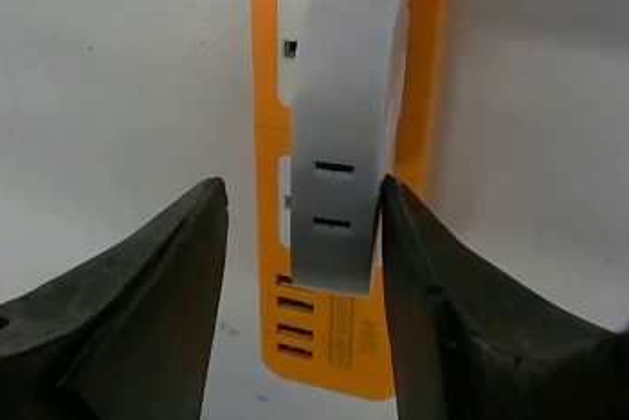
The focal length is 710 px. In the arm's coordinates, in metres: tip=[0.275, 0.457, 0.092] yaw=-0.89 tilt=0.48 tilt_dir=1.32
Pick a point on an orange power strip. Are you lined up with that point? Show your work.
Orange power strip: at (428, 24)
Where the gripper would land: (300, 197)
Offset right in the image ~ 0.017 m
Offset up in the image ~ 0.025 m
Image right, in the arm's axes = (cos(yaw), sin(yaw)) = (cos(-0.89), sin(-0.89)) = (0.629, -0.777)
Image up, in the arm's axes = (-sin(yaw), cos(yaw)) = (0.777, 0.629)
Move = offset right * image right + offset up * image up = 0.017 * (0.629, -0.777) + 0.025 * (0.777, 0.629) = (0.030, 0.003) m
Goal = tip + move = (0.275, 0.457) + (0.030, 0.003) = (0.305, 0.460) m
Length of the move = sqrt(0.030**2 + 0.003**2) = 0.030 m
Lined up (within 0.02 m)? 0.030 >= 0.02, so no
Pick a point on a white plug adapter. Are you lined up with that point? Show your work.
White plug adapter: at (345, 130)
Where the gripper would land: (300, 197)
Offset right in the image ~ 0.011 m
Offset up in the image ~ 0.020 m
Image right, in the arm's axes = (cos(yaw), sin(yaw)) = (cos(-0.89), sin(-0.89)) = (0.629, -0.777)
Image up, in the arm's axes = (-sin(yaw), cos(yaw)) = (0.777, 0.629)
Move = offset right * image right + offset up * image up = 0.011 * (0.629, -0.777) + 0.020 * (0.777, 0.629) = (0.022, 0.004) m
Goal = tip + move = (0.275, 0.457) + (0.022, 0.004) = (0.297, 0.461) m
Length of the move = sqrt(0.022**2 + 0.004**2) = 0.022 m
Lined up (within 0.02 m)? 0.022 >= 0.02, so no
